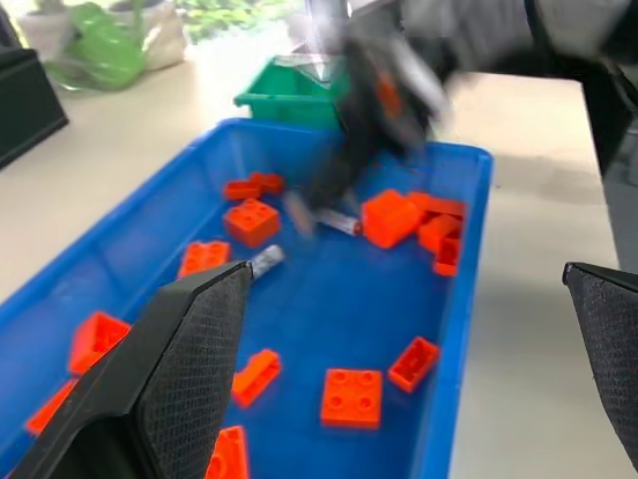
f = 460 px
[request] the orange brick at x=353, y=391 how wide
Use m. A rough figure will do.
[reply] 0.03m
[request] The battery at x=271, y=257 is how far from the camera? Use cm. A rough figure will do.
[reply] 31cm
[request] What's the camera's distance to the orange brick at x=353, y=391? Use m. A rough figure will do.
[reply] 0.24m
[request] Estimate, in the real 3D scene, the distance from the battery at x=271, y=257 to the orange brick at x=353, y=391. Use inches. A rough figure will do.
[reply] 5in
